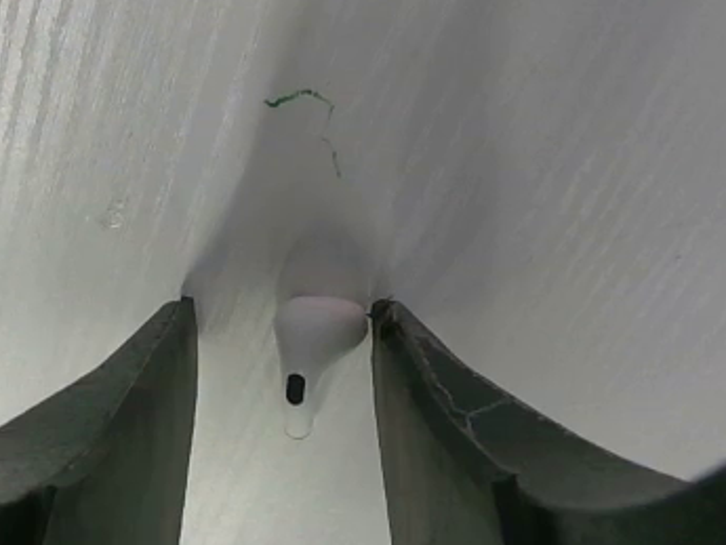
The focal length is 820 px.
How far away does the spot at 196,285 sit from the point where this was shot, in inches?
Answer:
5.8in or so.
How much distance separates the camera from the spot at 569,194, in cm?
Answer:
It's roughly 14.4cm from the lens.
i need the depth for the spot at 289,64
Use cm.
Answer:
Estimated at 12.9cm.
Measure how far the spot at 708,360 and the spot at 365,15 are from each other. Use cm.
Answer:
Just about 9.3cm.
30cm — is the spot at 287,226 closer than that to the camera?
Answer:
yes
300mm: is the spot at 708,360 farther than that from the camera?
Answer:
no
